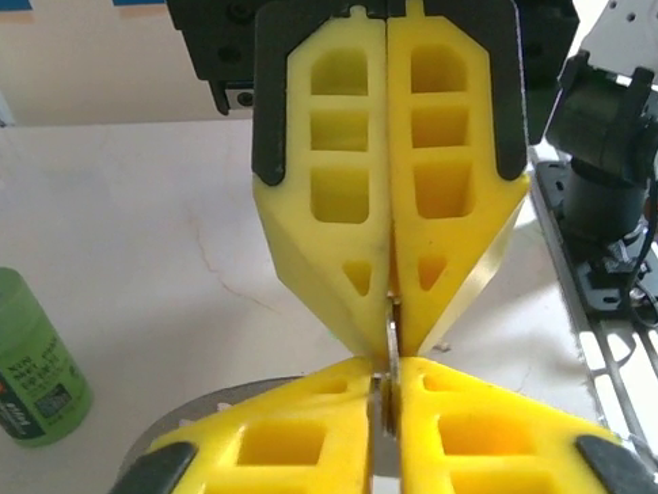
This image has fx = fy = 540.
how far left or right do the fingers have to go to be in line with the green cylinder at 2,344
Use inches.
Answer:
8.0 in to the left.
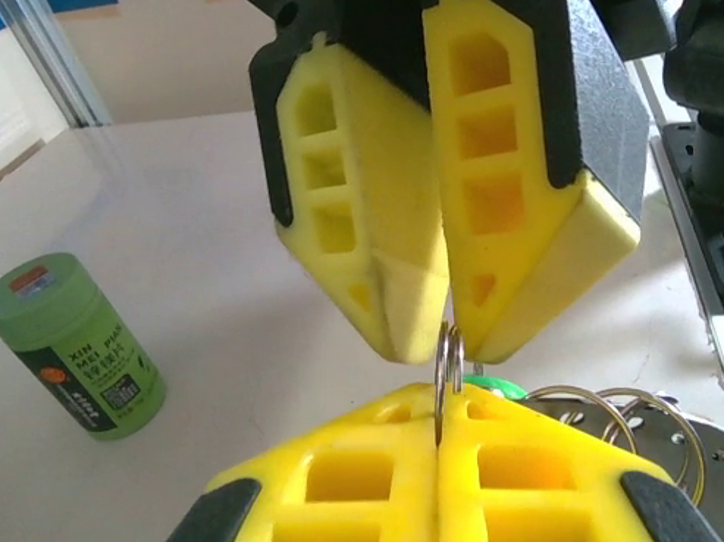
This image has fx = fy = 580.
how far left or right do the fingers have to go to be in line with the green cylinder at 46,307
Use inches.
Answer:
7.7 in to the left.
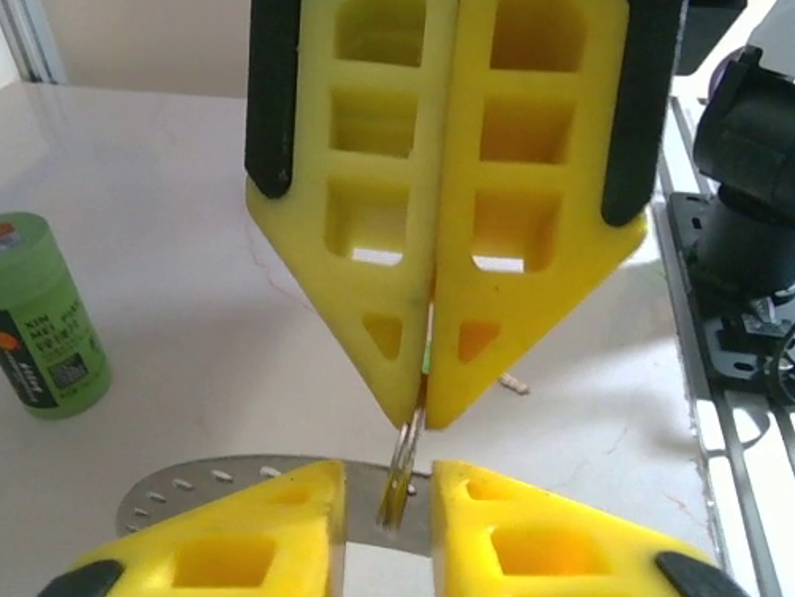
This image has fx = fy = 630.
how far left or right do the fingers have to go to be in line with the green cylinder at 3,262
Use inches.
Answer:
6.9 in to the left.
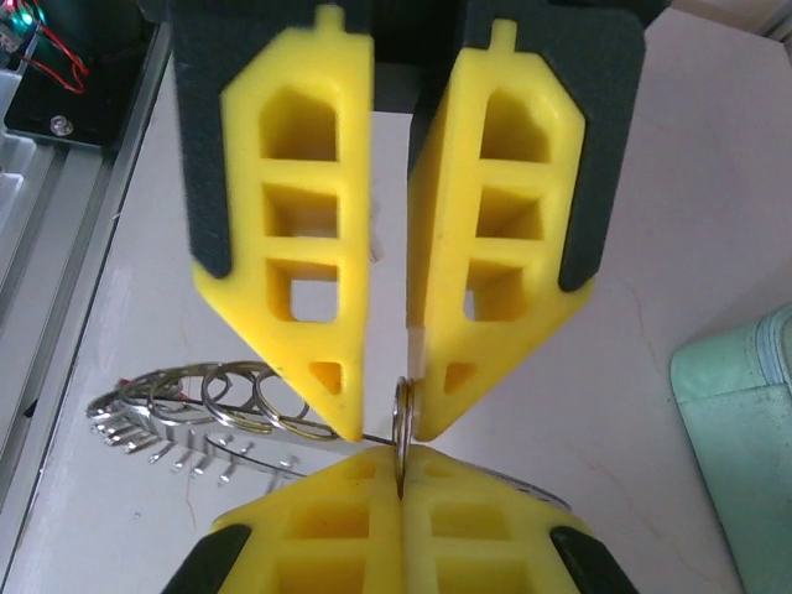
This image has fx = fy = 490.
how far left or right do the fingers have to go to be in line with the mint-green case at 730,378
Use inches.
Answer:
9.2 in to the right.
